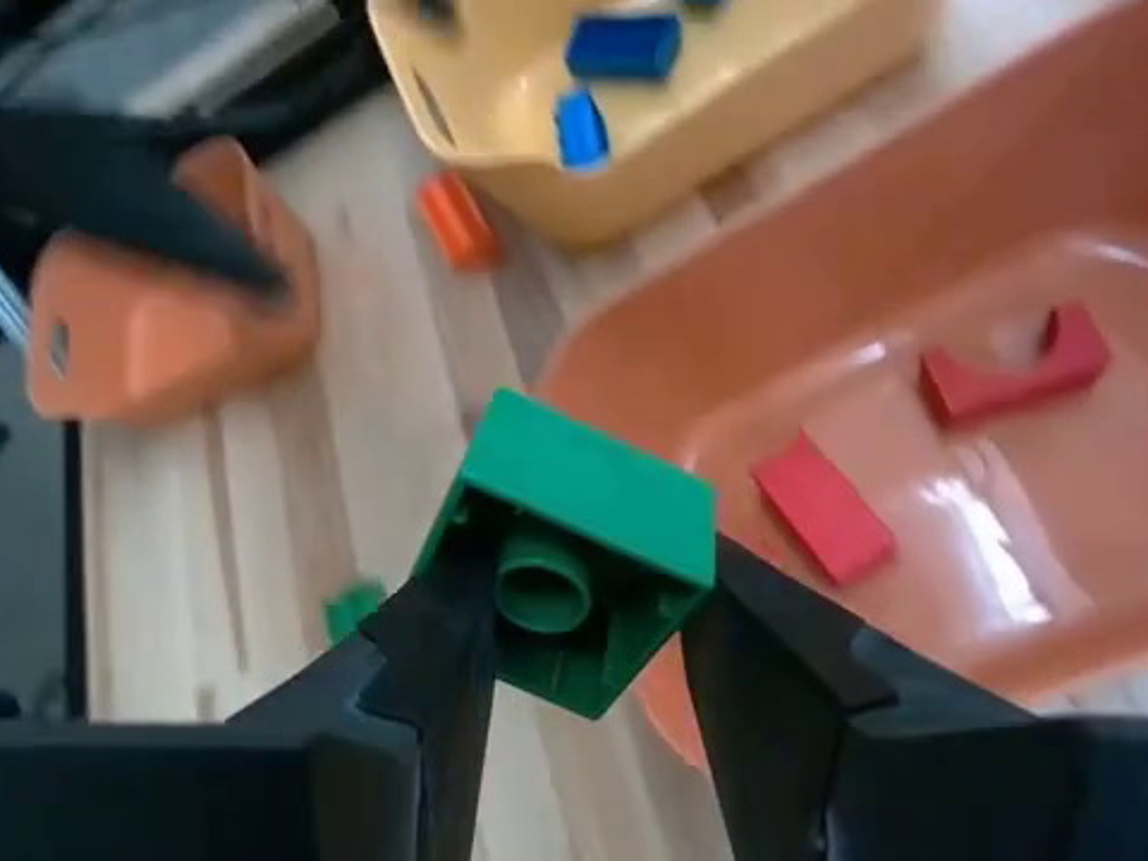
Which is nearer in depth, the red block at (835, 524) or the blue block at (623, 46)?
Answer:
The red block
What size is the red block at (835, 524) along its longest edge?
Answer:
0.059 meters
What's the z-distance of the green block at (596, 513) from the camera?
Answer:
0.087 meters
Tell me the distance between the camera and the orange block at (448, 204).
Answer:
0.482 meters
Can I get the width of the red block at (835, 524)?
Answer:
0.029 meters
